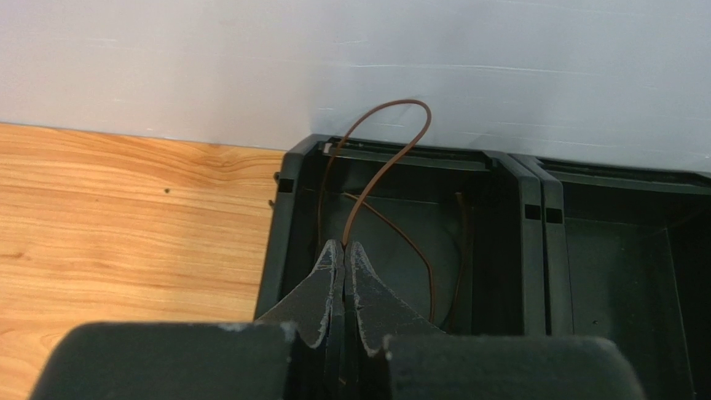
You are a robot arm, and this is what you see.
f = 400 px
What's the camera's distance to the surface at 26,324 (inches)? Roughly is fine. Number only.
10

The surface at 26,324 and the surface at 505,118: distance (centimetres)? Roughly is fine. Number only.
31

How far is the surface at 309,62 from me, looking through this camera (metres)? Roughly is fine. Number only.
0.19

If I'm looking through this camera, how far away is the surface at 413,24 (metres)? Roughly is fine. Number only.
0.16

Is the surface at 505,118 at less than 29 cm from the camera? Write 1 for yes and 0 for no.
1

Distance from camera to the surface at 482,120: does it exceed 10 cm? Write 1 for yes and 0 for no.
1

